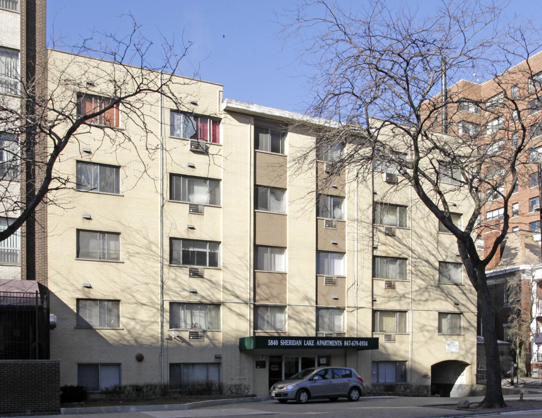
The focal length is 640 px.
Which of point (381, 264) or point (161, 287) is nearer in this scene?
point (161, 287)

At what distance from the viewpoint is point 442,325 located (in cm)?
3700

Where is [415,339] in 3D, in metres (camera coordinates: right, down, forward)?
(8.00, 7.24, 35.52)

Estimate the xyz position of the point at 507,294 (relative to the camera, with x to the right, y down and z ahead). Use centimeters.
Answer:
(1915, 691, 5186)

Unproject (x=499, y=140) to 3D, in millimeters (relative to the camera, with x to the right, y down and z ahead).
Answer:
(7239, -2168, 20249)

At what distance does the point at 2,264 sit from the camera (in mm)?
24848

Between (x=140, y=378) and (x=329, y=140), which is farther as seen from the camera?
(x=140, y=378)

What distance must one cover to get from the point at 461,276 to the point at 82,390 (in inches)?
918

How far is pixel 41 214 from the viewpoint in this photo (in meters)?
26.0

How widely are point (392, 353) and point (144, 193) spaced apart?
1619 cm

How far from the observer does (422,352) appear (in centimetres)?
3575

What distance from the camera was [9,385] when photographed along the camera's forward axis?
761 inches

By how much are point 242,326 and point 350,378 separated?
6.09 metres

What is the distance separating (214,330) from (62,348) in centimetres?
683

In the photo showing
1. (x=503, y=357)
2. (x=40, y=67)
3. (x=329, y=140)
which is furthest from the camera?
(x=503, y=357)

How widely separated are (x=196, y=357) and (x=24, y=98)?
56.9 feet

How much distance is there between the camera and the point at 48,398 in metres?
19.9

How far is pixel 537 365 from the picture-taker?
47.6 metres

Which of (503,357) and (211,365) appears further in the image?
(503,357)

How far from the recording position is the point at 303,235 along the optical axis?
106ft

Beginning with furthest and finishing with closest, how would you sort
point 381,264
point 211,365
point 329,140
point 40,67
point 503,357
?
point 503,357, point 381,264, point 211,365, point 40,67, point 329,140

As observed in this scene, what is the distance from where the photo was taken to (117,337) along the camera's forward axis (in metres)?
26.9

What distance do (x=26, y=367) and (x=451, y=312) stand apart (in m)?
25.2
